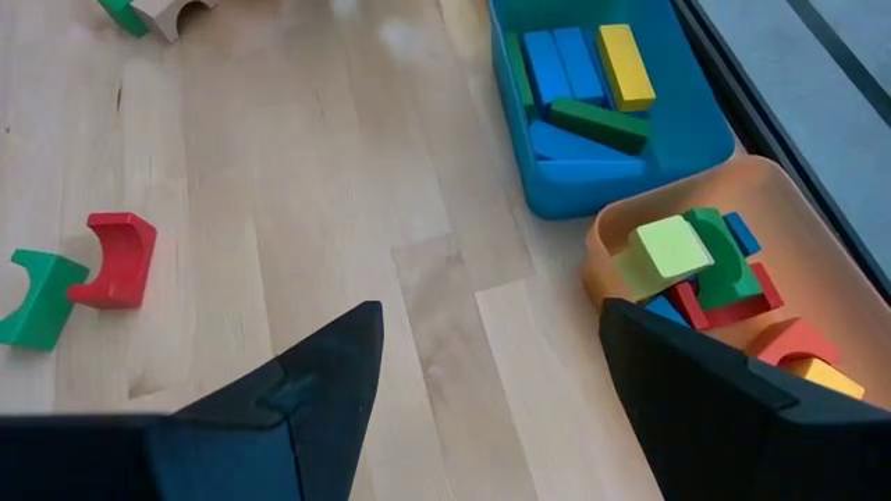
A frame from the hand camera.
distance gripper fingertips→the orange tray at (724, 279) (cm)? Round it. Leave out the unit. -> 23
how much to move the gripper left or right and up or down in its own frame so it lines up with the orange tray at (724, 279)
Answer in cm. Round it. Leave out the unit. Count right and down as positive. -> [16, 6]
